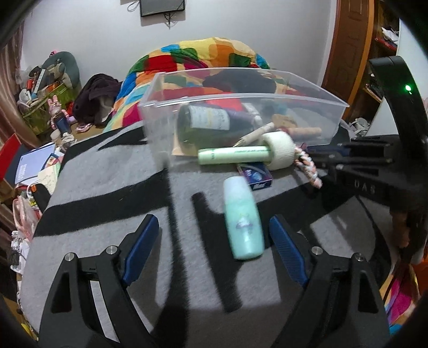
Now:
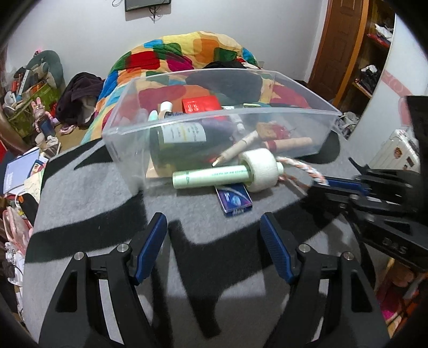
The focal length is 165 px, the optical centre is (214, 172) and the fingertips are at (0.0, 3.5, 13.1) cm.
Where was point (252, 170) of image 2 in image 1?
[272, 148]
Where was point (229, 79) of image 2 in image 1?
[246, 80]
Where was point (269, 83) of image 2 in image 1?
[282, 87]
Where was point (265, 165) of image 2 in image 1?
[284, 145]
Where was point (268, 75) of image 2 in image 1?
[281, 80]
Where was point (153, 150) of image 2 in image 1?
[181, 130]
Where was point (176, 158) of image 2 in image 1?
[201, 138]
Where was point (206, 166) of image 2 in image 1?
[228, 146]
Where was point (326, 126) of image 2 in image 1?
[336, 123]
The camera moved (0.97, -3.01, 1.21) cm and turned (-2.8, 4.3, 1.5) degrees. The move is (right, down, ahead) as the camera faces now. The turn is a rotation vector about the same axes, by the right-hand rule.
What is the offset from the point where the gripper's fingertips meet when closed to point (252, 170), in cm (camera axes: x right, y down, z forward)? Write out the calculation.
Match in image 1: (272, 148)
Lens distortion: small
With the camera's turn undone = (272, 148) rotated by (2.8, -4.3, -1.5) degrees = (258, 139)
Shift in y = 139 − 170 = -31 px
Pixels from centre = 139 − 172 = -33 px
Depth = (focal length × move down − pixels from centre × move ahead) ÷ shift = (165 × (-3.01) − (-33) × 1.21) ÷ (-31) = (-496.65 − (-39.93)) ÷ (-31) = -456.72 ÷ (-31) = 14.7 cm
Right of the camera = (x − centre x) × depth ÷ focal length = (252 − 214) × 14.7 ÷ 165 = 3.4 cm
Down from the camera = (y − centre y) × depth ÷ focal length = (170 − 172) × 14.7 ÷ 165 = -0.2 cm
Offset = (right, down, depth) − fingertips = (3.4, -0.2, 14.7) − (0.0, 3.5, 13.1) = (3.4, -3.7, 1.6) cm
Between the fingers? no
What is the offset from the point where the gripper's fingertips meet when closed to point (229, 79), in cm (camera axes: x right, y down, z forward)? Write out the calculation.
Match in image 1: (246, 80)
Lens distortion: too large to triangulate
Estimated depth ≈ 24.4 cm
Right of the camera ≈ 2.6 cm
Down from the camera ≈ -15.6 cm
Offset = (right, down, depth) − fingertips = (2.6, -15.6, 24.4) − (0.0, 3.5, 13.1) = (2.6, -19.1, 11.3) cm
Between the fingers? no
